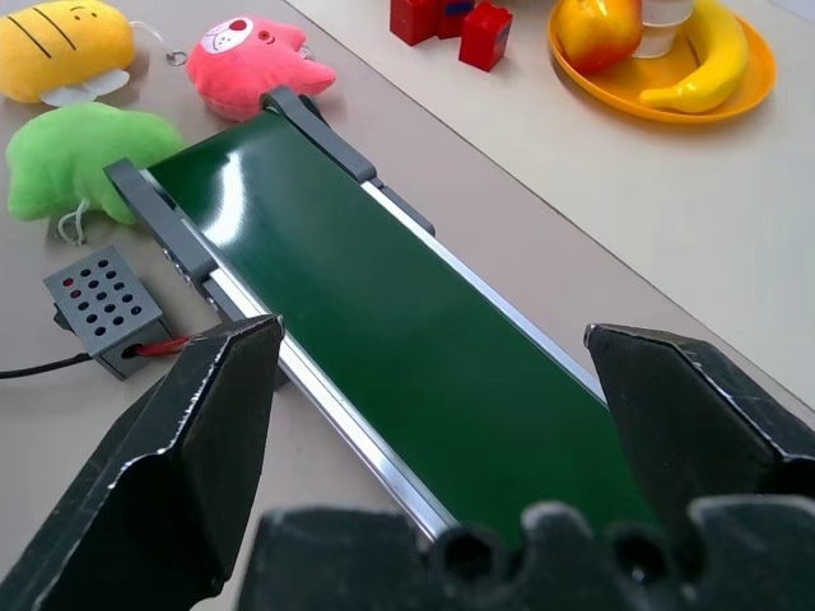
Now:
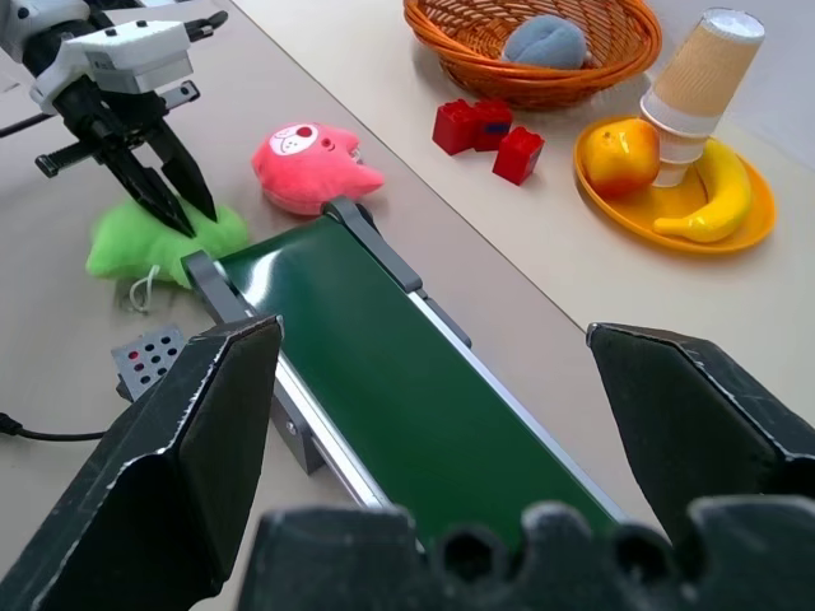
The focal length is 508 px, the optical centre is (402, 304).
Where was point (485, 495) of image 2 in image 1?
[455, 385]
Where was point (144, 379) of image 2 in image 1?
[82, 306]
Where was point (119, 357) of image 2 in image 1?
[52, 285]
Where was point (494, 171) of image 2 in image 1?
[460, 58]
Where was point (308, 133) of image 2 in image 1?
[243, 26]
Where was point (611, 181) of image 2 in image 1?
[590, 52]
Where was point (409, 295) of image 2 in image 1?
[363, 187]
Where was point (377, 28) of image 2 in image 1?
out of view
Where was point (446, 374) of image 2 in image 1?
[407, 264]
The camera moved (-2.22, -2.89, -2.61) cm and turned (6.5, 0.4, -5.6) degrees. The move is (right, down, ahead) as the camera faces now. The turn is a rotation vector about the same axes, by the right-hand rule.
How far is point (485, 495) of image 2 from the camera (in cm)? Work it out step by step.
Same point in image 1: (455, 385)
Lens distortion: small
With the camera's turn undone = (455, 385) rotated by (-6.5, -0.4, 5.6) degrees = (442, 450)
Shift in y = 450 - 495 = -45 px
Pixels from centre = 450 - 304 = 146 px
Depth = (focal length * move down - pixels from centre * move ahead) / shift = (508 * (-2.89) - 146 * (-2.61)) / (-45) = (-1468.12 - (-381.06)) / (-45) = -1087.06 / (-45) = 24.2 cm
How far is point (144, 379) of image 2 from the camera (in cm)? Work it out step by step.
Same point in image 1: (82, 306)
Lens distortion: small
With the camera's turn undone = (82, 306) rotated by (-6.5, -0.4, 5.6) degrees = (74, 332)
Shift in x = 74 - 144 = -70 px
Pixels from centre = 74 - 402 = -328 px
Depth = (focal length * move right - pixels from centre * move ahead) / shift = (508 * (-2.22) - (-328) * (-2.61)) / (-70) = (-1127.76 - 856.08) / (-70) = -1983.84 / (-70) = 28.3 cm
